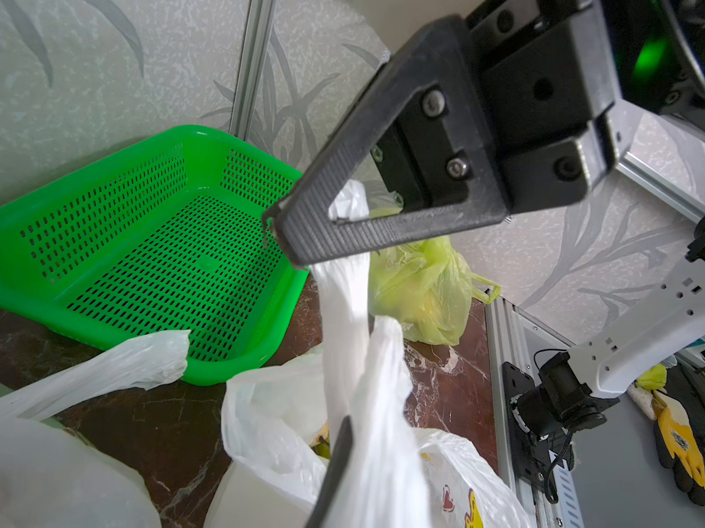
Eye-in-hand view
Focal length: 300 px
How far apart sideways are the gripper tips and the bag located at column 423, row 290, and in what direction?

9.5 centimeters right

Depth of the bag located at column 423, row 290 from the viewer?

47.2 centimeters

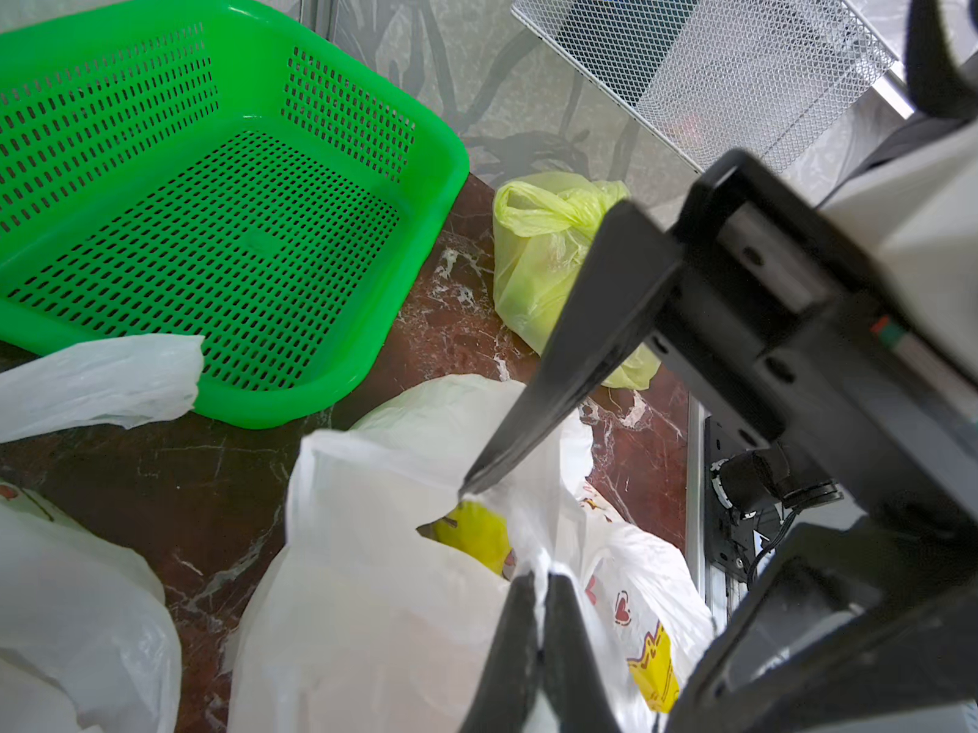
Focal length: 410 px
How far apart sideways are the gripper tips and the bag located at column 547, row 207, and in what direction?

0.5 centimeters right

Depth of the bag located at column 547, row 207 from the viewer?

38.1 centimeters

